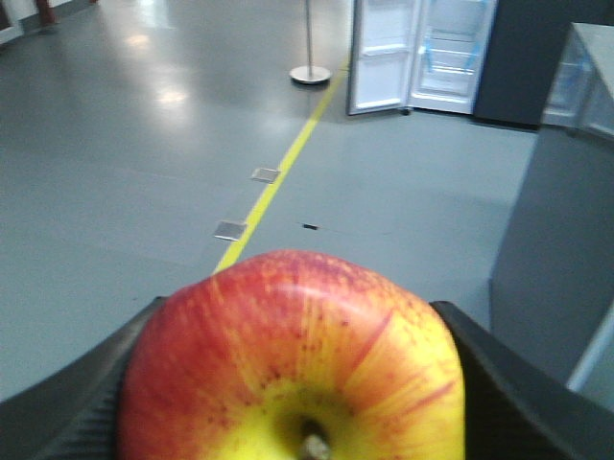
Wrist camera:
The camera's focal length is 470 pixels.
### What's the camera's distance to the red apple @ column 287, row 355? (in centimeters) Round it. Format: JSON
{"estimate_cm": 8}

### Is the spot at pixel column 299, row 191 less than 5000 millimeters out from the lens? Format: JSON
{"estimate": true}

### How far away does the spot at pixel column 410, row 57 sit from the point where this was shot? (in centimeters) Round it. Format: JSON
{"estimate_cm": 260}

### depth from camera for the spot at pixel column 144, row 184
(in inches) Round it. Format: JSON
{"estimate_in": 87}

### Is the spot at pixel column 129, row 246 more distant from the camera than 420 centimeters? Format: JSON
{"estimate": false}

